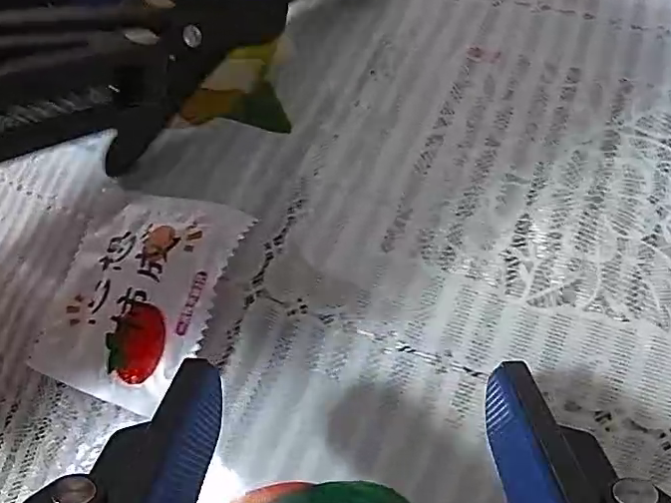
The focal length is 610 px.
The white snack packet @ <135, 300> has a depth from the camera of 16.8 centimetres.
